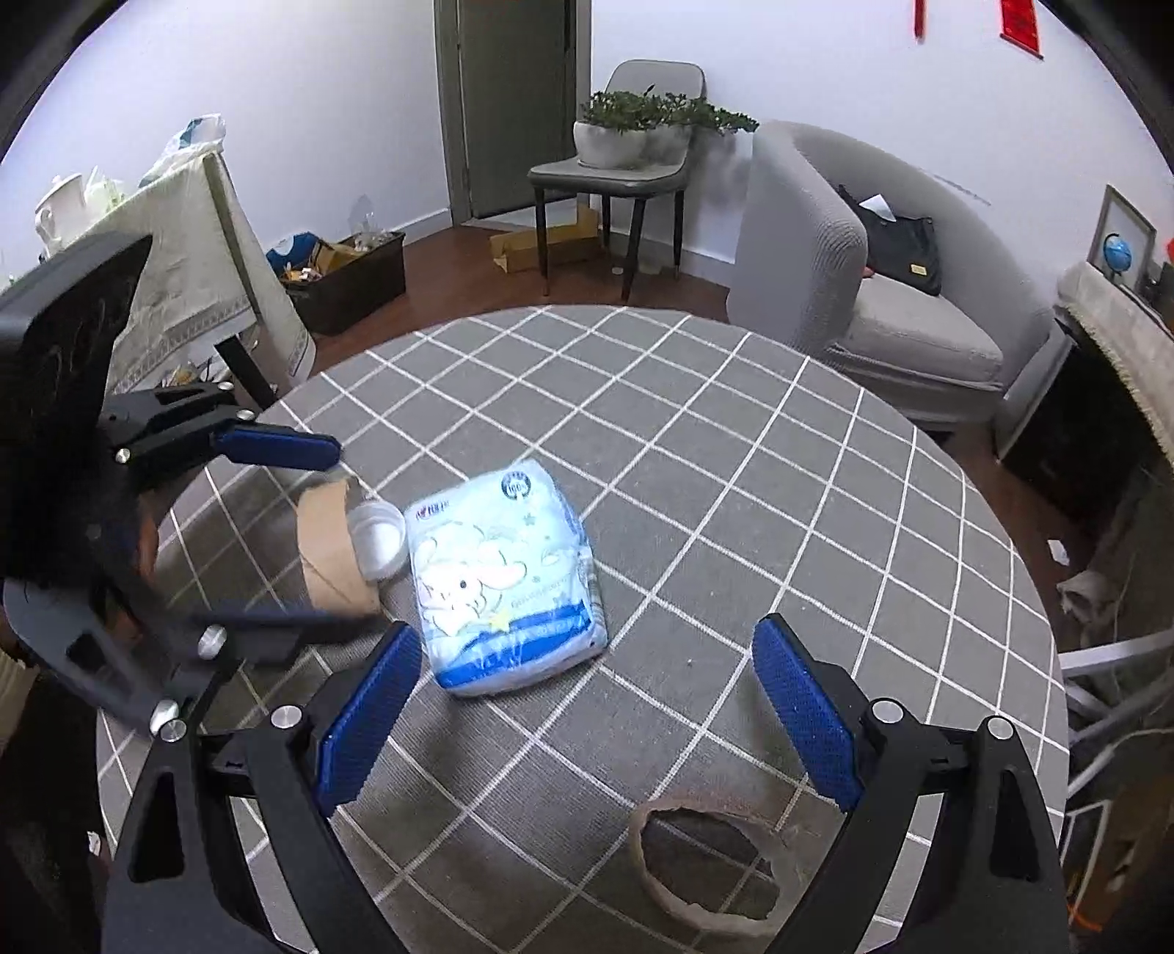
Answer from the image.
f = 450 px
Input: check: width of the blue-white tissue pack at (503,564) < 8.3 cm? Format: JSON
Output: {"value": true}
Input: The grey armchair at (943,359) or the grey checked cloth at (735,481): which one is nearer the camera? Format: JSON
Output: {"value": "grey checked cloth"}
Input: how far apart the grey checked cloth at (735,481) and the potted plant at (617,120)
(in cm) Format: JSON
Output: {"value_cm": 119}
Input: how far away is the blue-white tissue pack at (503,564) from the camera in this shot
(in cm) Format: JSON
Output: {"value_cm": 15}
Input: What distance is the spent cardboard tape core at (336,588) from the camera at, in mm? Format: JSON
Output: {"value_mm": 129}
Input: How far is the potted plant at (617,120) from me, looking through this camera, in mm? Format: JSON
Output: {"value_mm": 878}
